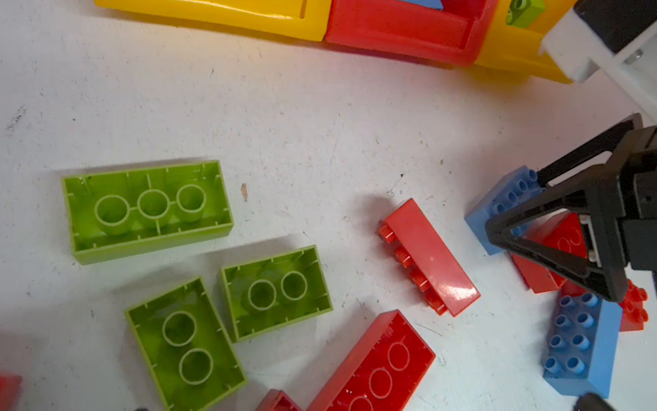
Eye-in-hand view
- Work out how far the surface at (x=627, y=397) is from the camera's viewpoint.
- About 27.1 centimeters.
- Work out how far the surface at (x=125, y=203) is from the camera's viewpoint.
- About 16.3 centimeters.
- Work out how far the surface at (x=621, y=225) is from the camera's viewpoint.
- About 17.9 centimeters.
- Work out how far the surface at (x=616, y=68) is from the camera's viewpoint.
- About 17.7 centimeters.
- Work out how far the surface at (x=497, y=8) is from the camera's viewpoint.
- About 26.0 centimeters.
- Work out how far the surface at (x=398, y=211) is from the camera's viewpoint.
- About 20.7 centimeters.
